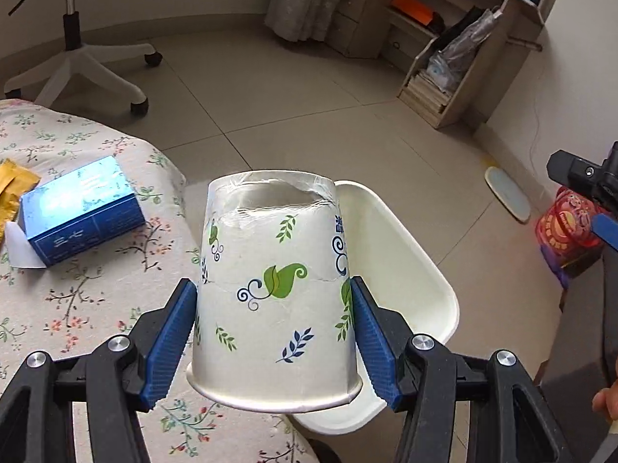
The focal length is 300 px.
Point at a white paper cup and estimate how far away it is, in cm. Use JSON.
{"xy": [273, 330], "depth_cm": 9.0}
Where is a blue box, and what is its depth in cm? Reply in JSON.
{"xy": [72, 213], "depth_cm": 21.1}
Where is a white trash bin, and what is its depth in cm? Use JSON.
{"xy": [400, 275], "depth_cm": 34.4}
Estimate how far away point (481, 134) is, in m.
1.160
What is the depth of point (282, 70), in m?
1.095
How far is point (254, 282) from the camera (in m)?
0.095
